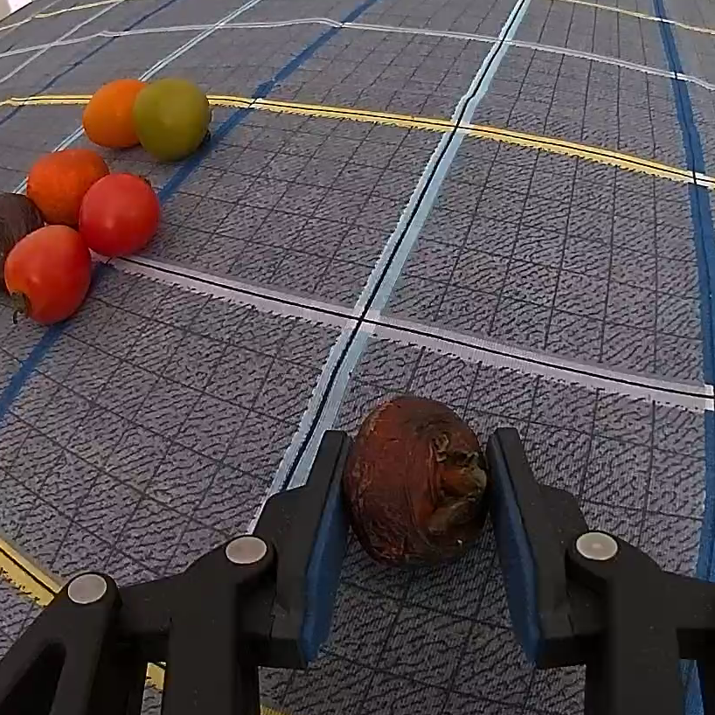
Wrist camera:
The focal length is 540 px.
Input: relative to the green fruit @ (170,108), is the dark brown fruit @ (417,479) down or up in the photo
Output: down
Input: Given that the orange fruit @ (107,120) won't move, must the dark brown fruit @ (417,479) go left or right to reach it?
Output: left
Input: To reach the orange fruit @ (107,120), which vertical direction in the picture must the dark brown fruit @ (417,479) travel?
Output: up
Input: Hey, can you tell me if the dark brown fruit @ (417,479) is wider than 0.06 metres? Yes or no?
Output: No.
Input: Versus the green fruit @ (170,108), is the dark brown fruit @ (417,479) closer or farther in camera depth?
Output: closer
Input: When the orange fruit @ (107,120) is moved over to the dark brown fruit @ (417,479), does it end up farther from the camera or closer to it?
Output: closer
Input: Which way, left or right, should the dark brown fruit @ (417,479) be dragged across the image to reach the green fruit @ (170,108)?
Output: left
